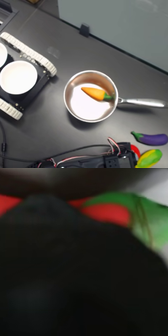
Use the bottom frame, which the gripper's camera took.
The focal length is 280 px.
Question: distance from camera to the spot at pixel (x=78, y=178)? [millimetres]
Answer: 119 millimetres

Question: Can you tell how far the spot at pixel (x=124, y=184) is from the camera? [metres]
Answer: 0.120 metres

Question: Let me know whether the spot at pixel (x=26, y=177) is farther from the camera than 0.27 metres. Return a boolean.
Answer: false

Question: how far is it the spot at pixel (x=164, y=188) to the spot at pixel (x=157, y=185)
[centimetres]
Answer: 0.4 centimetres

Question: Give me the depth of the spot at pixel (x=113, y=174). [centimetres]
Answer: 11.6 centimetres

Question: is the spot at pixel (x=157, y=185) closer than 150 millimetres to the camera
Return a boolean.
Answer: true

